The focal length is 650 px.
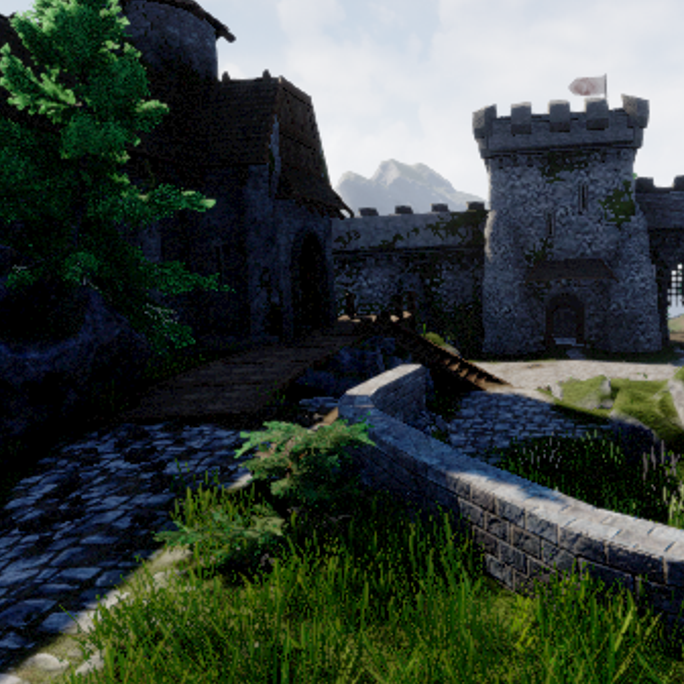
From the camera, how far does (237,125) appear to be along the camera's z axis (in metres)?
22.1

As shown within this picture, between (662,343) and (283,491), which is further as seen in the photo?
(662,343)

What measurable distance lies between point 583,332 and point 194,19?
32.0m

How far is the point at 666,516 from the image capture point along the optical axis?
625 inches

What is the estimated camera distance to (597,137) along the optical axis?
41094mm

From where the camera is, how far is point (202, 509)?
707cm

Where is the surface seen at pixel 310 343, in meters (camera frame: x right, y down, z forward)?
(-0.85, -0.03, 21.46)

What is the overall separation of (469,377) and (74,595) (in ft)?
63.6

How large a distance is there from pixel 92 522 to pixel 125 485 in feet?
3.87

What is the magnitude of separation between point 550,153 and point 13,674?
43.9m

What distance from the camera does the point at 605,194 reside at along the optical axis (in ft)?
137

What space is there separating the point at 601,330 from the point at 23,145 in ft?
128

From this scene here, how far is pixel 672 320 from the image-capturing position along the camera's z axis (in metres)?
73.8

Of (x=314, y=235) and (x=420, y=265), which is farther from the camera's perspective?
(x=420, y=265)

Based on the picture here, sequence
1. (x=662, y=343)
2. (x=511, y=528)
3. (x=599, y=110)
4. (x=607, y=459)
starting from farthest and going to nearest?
1. (x=662, y=343)
2. (x=599, y=110)
3. (x=607, y=459)
4. (x=511, y=528)

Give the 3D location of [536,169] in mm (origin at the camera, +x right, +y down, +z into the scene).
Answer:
(13601, -11989, 42989)

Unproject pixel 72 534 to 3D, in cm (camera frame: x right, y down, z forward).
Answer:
(-266, 193, 735)

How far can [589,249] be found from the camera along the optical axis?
42.7m

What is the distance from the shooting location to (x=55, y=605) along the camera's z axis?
228 inches

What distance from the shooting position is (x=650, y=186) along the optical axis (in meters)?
47.2

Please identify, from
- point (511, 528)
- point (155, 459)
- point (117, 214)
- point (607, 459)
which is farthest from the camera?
point (607, 459)

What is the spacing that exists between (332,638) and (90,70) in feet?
37.8

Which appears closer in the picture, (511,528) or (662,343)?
(511,528)
